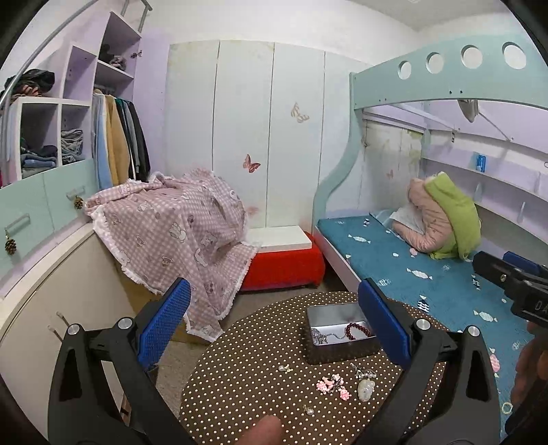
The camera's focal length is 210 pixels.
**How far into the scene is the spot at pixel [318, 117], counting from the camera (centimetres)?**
140.1 cm

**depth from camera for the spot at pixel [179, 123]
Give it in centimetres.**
124.6 cm

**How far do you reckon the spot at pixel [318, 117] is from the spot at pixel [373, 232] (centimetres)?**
95.4 cm

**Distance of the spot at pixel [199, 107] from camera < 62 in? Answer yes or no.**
Yes

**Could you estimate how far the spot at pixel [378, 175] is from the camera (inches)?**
65.1 in

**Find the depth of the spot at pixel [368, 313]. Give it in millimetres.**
93 mm

